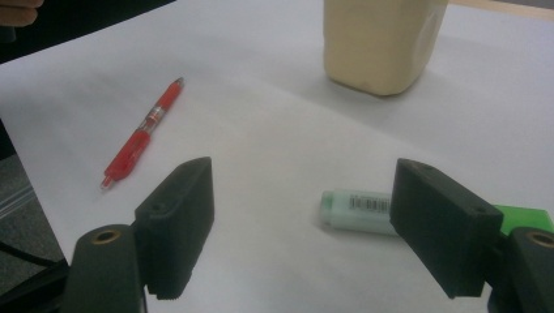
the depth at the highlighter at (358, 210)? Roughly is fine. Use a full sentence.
The camera sees the highlighter at (358, 210) at a depth of 17 cm.
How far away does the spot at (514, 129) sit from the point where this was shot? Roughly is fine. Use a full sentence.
In this image, the depth of the spot at (514, 129) is roughly 22 cm.
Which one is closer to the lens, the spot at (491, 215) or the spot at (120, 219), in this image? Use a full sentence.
In this photo, of the spot at (491, 215) and the spot at (120, 219), the one closer to the camera is the spot at (491, 215).
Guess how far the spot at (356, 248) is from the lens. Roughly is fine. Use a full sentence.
From the lens, the spot at (356, 248) is about 17 cm away.
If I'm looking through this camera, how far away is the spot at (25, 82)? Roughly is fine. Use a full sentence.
Along the camera's viewing axis, the spot at (25, 82) is 35 cm out.
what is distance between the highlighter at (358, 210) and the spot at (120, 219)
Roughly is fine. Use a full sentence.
The highlighter at (358, 210) and the spot at (120, 219) are 16 cm apart.
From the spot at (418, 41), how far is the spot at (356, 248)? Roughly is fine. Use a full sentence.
A string stretched from the spot at (418, 41) to the spot at (356, 248) would measure 16 cm.
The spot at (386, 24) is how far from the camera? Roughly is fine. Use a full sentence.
In this image, the depth of the spot at (386, 24) is roughly 21 cm.
